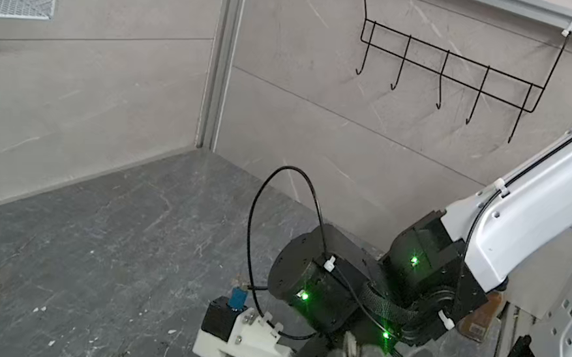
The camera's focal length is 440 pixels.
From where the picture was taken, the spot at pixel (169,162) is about 95 cm away.
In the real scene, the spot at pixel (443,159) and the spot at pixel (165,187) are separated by 52 cm, point to point.
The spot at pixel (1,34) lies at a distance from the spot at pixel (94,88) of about 16 cm.
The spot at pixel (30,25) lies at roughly 68 cm from the camera.
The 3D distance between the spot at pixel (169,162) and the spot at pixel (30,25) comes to 35 cm.
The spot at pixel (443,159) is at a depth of 78 cm.
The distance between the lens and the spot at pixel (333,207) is 95 cm.
